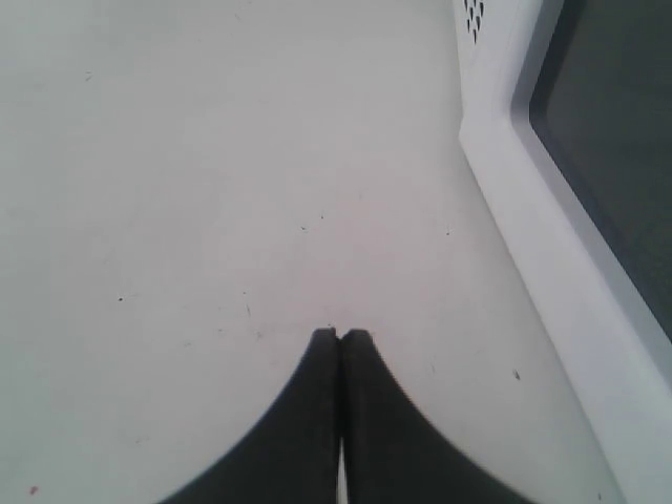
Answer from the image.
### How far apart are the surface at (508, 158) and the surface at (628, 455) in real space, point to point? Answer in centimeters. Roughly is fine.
16 cm

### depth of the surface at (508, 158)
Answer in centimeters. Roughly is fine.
29 cm

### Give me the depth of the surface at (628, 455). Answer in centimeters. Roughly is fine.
20 cm

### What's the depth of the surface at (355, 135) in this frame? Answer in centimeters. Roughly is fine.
38 cm

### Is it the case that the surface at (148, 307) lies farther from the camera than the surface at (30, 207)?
no

